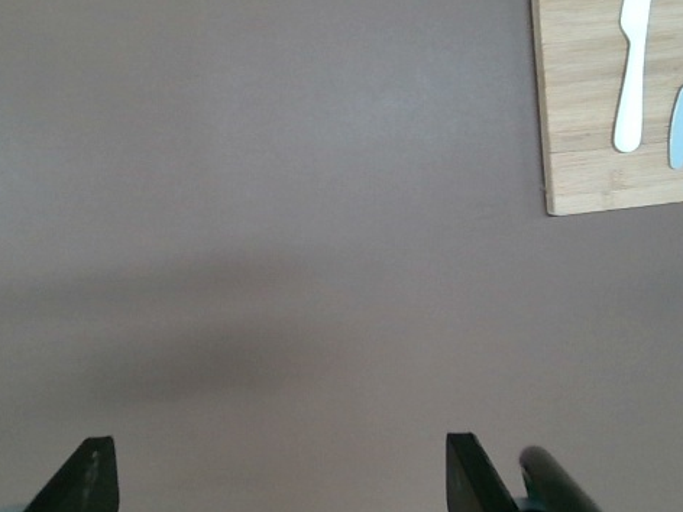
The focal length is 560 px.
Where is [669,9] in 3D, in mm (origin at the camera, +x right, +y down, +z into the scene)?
(277, -209, 477)

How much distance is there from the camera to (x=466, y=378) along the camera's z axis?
530 millimetres

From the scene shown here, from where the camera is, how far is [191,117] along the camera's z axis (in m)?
0.48

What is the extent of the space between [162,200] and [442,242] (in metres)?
0.25

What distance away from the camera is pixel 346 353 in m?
0.52

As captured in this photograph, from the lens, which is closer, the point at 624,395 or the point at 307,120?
the point at 307,120

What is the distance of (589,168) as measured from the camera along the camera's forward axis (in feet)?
1.62

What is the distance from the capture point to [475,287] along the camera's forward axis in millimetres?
519

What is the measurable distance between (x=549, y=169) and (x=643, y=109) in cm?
9.4

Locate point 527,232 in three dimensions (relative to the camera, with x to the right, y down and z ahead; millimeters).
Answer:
(168, -22, 514)

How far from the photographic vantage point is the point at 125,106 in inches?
18.81

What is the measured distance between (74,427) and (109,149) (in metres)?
0.26

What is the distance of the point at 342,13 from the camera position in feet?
1.57

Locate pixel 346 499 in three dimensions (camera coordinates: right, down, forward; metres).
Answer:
(0.004, 0.233, 0.540)

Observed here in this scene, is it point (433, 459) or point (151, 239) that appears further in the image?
point (433, 459)

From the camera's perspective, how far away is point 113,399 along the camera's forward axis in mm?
514

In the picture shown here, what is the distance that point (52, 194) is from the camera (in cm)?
48.5

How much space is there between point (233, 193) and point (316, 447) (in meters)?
0.25

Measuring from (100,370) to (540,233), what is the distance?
1.386ft

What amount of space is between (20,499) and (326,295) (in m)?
0.35

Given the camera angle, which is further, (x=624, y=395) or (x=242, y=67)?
(x=624, y=395)
